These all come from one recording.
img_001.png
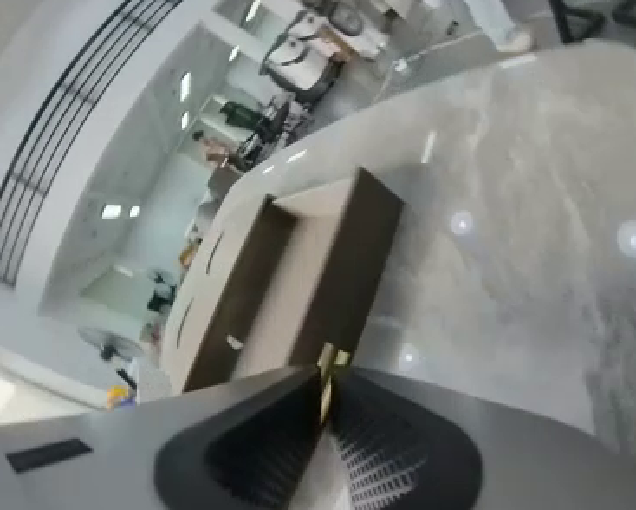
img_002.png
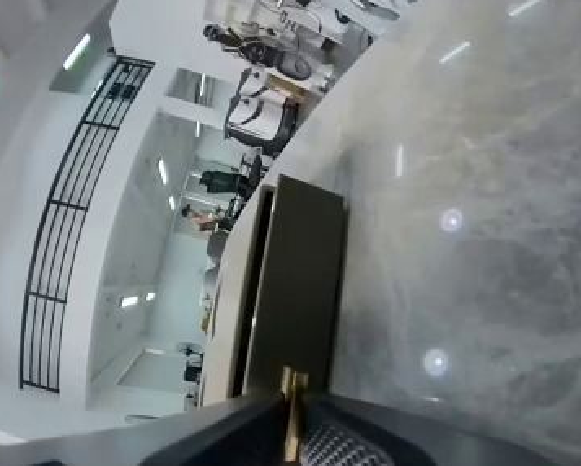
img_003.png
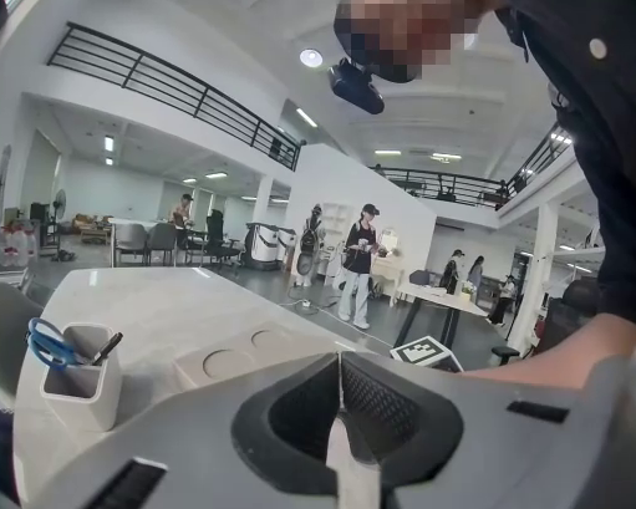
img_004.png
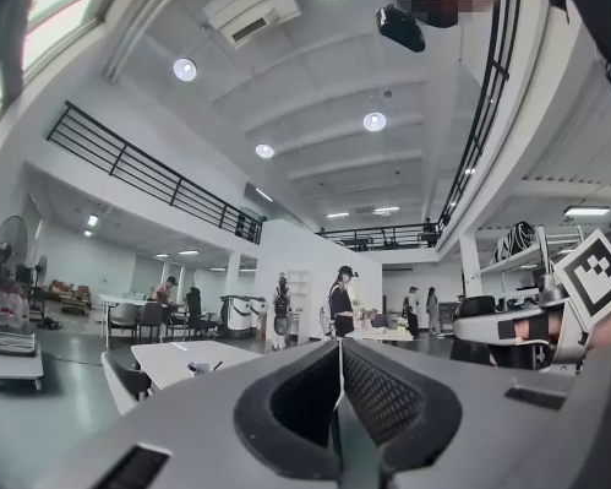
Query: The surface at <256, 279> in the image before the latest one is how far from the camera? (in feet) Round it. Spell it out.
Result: Twelve feet.
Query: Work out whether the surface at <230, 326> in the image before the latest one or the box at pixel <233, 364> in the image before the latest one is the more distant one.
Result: The surface at <230, 326> in the image before the latest one.
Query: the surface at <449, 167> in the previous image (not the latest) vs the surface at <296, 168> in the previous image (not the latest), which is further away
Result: The surface at <449, 167> in the previous image (not the latest).
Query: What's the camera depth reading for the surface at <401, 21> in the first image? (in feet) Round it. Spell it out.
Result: Eight feet.
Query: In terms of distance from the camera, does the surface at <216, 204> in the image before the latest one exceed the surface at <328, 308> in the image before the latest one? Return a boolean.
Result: True
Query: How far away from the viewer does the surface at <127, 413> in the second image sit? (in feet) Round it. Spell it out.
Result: Nine feet.
